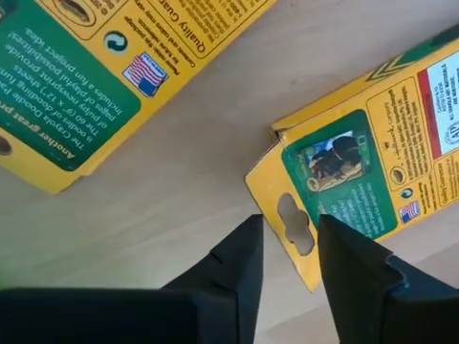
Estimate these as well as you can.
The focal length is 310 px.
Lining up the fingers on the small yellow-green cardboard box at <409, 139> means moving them 4.5 cm right and 2.9 cm up.
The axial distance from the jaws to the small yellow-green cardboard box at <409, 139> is 1.6 cm.
